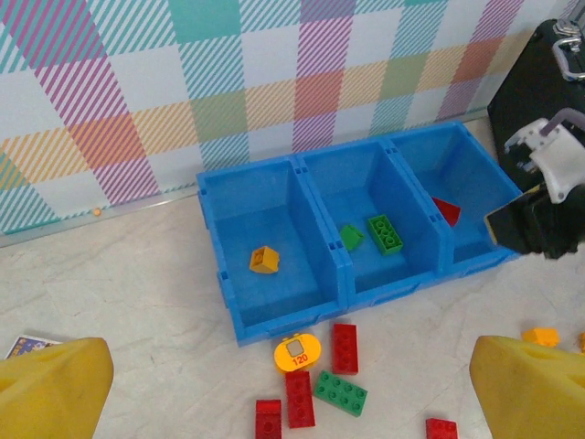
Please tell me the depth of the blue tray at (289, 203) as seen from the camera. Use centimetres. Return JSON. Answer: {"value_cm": 61.4}
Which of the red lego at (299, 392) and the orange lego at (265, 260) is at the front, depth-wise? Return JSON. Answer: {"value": "red lego"}
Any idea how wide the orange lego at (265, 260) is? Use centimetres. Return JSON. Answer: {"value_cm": 4.4}
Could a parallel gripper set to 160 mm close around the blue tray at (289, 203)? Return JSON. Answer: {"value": false}
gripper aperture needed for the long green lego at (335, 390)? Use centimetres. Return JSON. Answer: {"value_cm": 3.2}
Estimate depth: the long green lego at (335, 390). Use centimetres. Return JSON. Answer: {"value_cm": 45.7}
